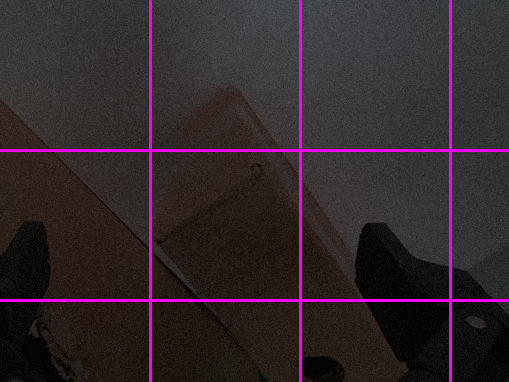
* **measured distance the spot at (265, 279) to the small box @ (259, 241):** 18 mm
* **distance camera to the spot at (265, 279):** 195 mm
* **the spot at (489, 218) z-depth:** 456 mm
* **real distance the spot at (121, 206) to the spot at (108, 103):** 90 mm
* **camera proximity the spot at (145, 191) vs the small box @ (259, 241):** The small box @ (259, 241)
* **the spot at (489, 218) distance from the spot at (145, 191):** 296 mm
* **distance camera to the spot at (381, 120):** 404 mm
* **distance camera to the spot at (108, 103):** 365 mm
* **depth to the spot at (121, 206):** 404 mm
